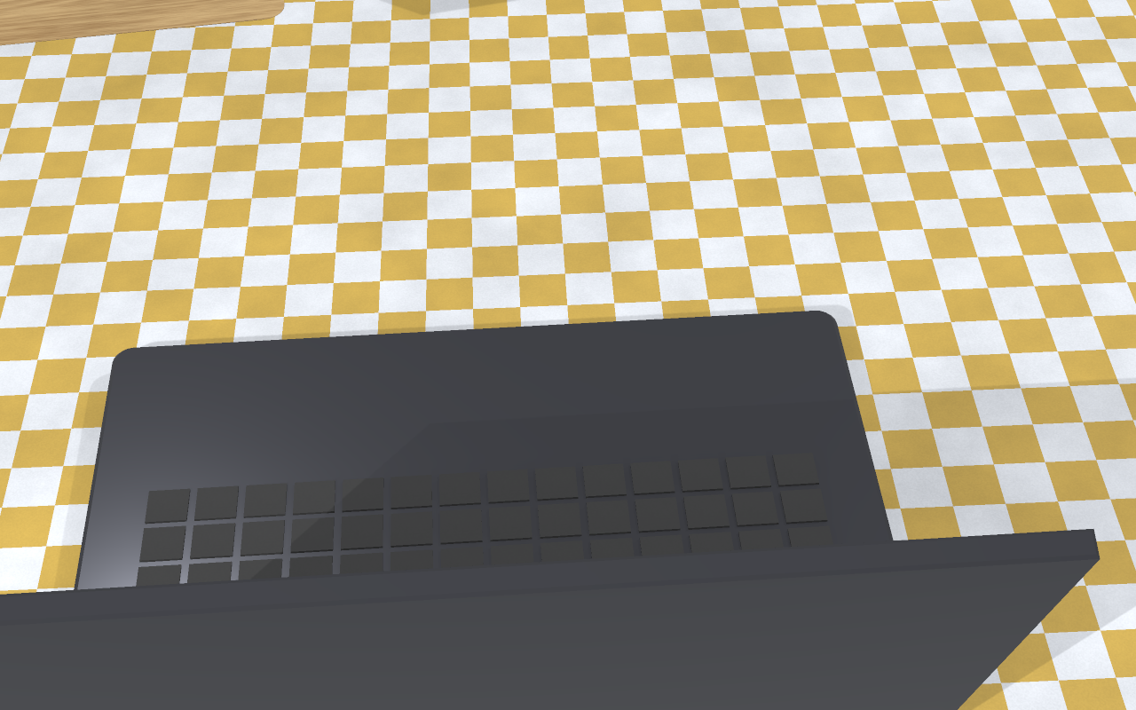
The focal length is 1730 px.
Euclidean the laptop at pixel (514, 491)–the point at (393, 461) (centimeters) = 5.1
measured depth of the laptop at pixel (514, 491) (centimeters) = 67.9
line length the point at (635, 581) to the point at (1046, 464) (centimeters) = 32.8
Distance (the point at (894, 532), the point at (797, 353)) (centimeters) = 9.4
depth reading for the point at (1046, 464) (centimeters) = 70.4
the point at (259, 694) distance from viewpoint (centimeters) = 50.0
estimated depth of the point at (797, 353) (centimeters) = 73.4
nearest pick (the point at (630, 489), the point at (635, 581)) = point at (635, 581)
